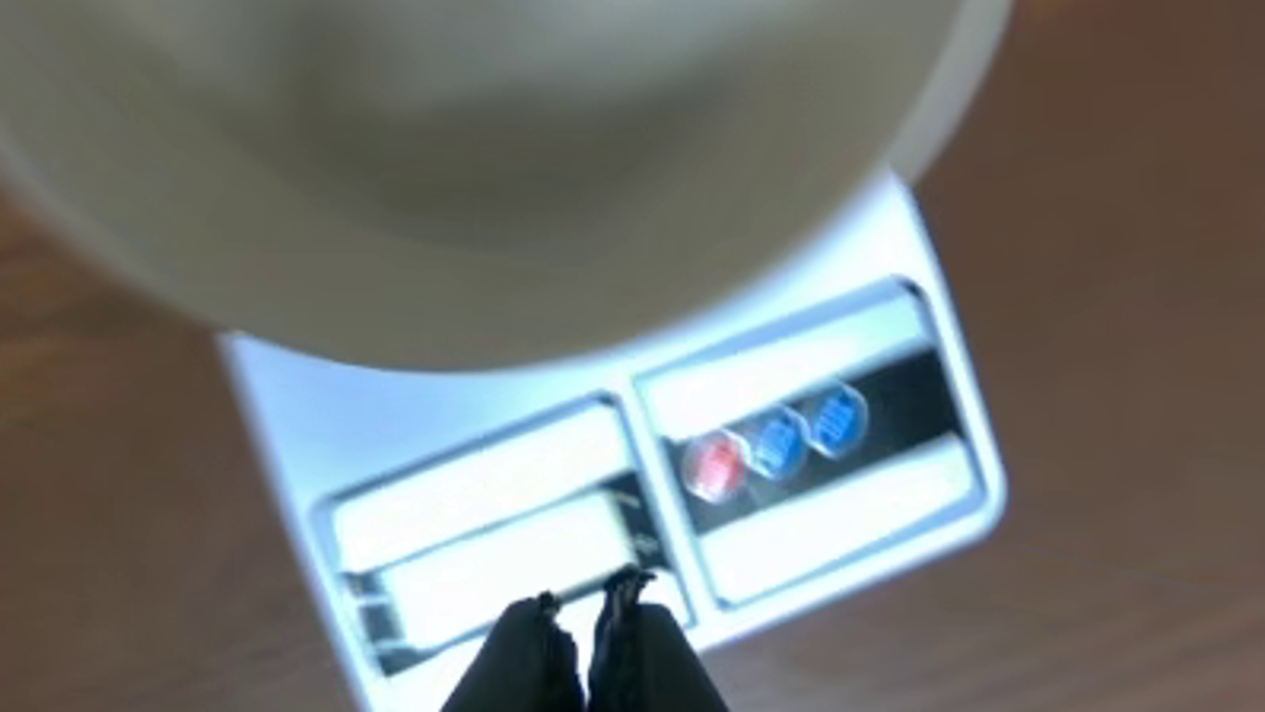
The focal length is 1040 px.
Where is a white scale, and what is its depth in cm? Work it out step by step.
Position in the image: (751, 456)
Edge pixels: (299, 550), (959, 328)
Size in pixels = √((959 − 299)² + (550 − 328)²) = 696 px
Real size ≈ 15.2 cm
Depth = focal length × real size / size in pixels = 1040 × 15.2 / 696 = 22.7 cm
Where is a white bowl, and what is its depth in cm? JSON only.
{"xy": [440, 27], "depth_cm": 21.6}
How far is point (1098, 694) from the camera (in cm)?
25.0
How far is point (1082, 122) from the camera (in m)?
0.262
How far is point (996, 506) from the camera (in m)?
0.237
